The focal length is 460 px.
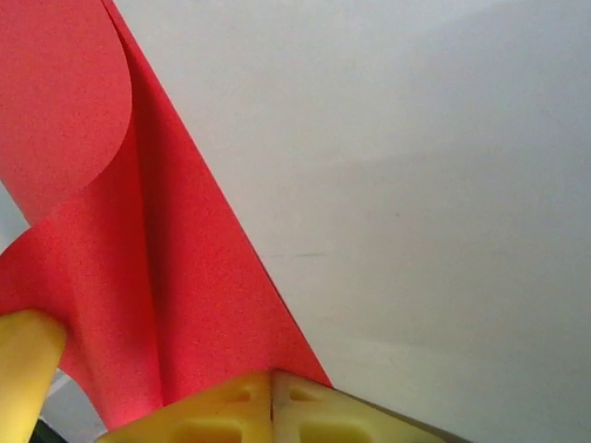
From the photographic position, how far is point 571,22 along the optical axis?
0.121 ft

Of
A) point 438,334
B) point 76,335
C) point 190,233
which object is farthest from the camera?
point 76,335

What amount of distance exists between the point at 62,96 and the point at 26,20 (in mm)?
16

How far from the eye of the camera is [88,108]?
0.290ft

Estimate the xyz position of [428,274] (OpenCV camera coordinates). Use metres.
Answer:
(0.016, 0.006, 0.056)

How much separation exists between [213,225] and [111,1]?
0.04 m

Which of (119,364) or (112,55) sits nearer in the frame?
(112,55)

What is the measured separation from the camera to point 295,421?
0.230 feet

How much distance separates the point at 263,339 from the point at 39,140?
0.07 meters

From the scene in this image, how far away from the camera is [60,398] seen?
30.3 centimetres

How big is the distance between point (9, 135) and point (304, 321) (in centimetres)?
9.9

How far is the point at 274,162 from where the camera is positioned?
6.3 centimetres

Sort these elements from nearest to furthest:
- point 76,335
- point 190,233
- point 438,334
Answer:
1. point 438,334
2. point 190,233
3. point 76,335

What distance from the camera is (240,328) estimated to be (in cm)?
8.9

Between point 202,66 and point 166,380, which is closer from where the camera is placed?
point 202,66

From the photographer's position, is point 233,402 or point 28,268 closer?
point 233,402

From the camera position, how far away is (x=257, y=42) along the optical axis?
0.06 meters

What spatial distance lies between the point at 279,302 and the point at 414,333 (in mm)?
24

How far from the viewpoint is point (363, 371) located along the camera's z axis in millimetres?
72

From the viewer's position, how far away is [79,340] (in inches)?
4.61

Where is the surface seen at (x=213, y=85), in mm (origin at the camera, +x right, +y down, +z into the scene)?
(-11, -19, 63)

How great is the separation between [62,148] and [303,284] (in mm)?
70

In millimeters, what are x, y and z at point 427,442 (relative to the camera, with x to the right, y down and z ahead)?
(19, 31, 66)
